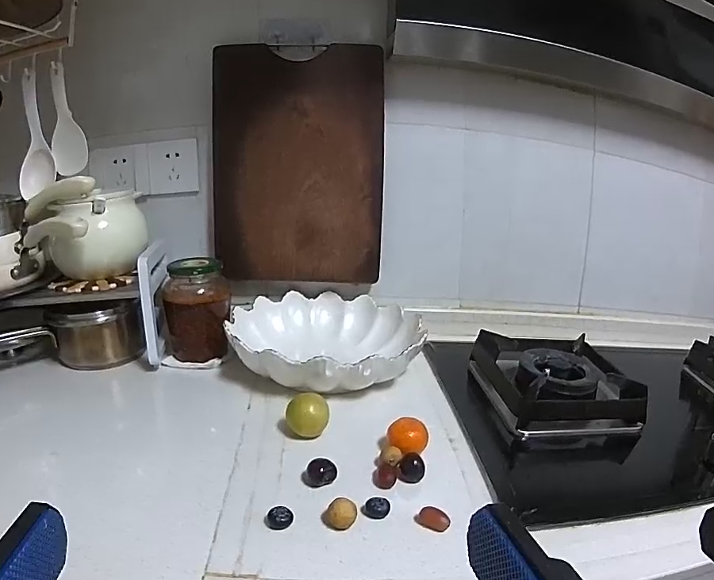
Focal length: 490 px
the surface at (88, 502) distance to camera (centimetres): 37.1
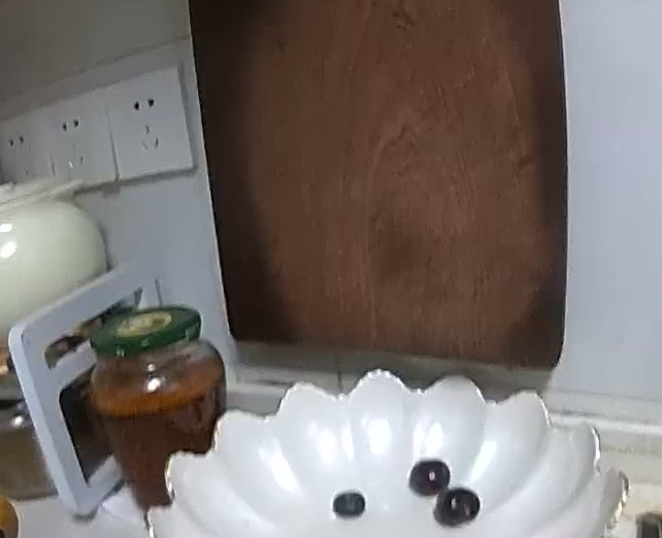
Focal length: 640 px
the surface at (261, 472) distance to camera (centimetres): 43.7
